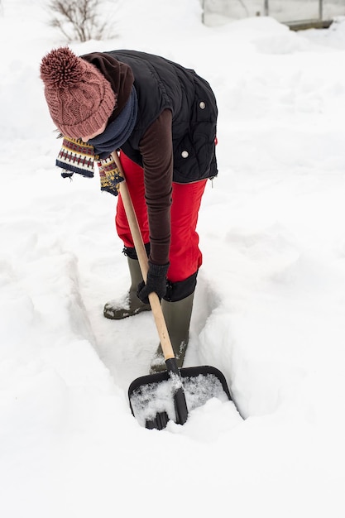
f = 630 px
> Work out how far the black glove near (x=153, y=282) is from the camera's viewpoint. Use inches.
Maybe 94.0 inches.
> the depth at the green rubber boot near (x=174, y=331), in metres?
Maybe 2.733 metres.
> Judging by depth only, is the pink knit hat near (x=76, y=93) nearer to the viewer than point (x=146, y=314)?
Yes.
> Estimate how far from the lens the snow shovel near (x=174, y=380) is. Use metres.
I'd say 2.423 metres.
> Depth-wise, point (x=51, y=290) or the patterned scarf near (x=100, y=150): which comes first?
That would be the patterned scarf near (x=100, y=150).
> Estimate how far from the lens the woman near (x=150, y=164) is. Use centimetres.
211.2 centimetres or so.
